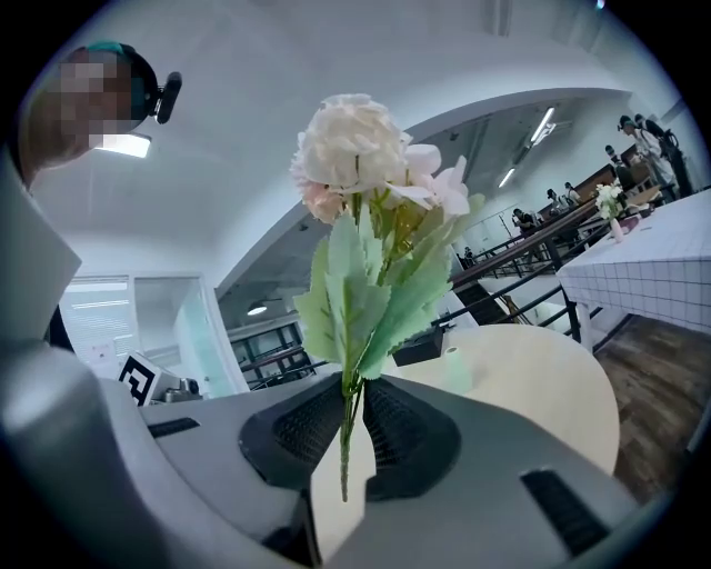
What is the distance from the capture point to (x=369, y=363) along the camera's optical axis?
0.278 feet

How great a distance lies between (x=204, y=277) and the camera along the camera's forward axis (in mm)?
1749

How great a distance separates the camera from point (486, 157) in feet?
9.879

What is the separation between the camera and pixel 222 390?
1.614 metres

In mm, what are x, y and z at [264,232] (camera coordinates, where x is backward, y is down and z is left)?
(-1494, -518, 899)

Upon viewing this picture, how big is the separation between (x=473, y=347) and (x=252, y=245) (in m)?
1.949

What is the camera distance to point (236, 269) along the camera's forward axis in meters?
1.751

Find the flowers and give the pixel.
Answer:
(367,211)

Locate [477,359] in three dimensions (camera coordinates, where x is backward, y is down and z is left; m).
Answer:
(-0.455, 0.244, -0.397)

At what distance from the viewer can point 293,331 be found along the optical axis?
183.97 inches

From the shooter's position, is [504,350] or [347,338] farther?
[504,350]

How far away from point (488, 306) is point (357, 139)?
5.087m

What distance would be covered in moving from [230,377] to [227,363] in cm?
16.4

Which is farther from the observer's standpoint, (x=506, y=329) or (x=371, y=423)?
(x=506, y=329)

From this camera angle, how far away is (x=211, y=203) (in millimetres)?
1801

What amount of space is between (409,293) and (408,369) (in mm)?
667

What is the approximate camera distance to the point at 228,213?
68.15 inches

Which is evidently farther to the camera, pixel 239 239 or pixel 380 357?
pixel 239 239
